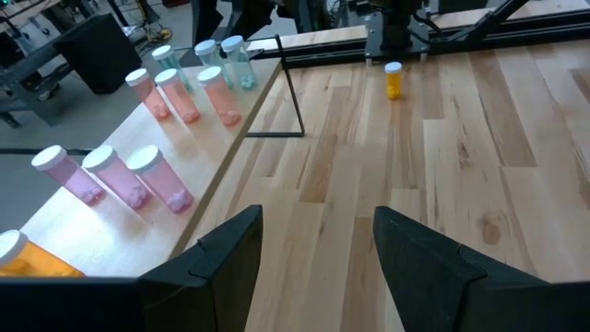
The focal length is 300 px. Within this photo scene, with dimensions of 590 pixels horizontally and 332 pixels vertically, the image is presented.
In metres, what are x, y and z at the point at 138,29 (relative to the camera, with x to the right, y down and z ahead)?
(-1.976, -1.740, 3.696)

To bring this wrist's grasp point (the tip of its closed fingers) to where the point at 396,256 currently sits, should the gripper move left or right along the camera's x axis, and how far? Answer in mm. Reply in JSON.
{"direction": "right", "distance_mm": 20}

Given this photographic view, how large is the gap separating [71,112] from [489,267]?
3.63 metres

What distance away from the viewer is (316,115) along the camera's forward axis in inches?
21.63

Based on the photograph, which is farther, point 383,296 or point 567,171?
point 567,171

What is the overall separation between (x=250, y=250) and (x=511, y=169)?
411mm

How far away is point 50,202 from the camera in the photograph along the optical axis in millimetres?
307

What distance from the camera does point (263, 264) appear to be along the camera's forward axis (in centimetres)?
37.2

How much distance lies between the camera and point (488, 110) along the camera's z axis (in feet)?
1.50

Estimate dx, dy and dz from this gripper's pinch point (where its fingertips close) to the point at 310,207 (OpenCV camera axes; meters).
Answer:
(0.008, 0.036, 0.304)

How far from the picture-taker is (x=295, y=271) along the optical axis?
1.164 feet

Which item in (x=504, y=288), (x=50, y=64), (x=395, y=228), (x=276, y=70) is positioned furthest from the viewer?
(x=50, y=64)

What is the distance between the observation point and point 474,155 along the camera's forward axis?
0.41 m

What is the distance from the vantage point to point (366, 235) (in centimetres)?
36.5

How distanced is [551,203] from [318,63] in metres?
0.50

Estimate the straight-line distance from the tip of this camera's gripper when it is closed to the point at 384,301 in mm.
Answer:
246

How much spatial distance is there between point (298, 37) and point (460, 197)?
1.976 ft

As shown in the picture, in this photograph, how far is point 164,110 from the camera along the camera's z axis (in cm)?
36.9

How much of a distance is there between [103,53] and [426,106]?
3383 millimetres

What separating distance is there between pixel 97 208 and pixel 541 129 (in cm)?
55.1

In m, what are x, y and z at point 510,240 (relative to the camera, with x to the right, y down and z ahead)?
(0.230, 0.078, 0.319)

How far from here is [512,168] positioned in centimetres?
37.7

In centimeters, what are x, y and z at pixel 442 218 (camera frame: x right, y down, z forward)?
(17.4, 6.0, 35.5)

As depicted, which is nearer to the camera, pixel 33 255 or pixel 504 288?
pixel 504 288

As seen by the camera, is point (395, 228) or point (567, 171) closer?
point (395, 228)

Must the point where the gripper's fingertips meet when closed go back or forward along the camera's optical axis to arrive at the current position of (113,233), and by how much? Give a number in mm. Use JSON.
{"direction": "forward", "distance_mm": 149}

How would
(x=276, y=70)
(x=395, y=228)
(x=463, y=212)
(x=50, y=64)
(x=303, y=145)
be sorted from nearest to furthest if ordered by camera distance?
(x=395, y=228)
(x=463, y=212)
(x=276, y=70)
(x=303, y=145)
(x=50, y=64)
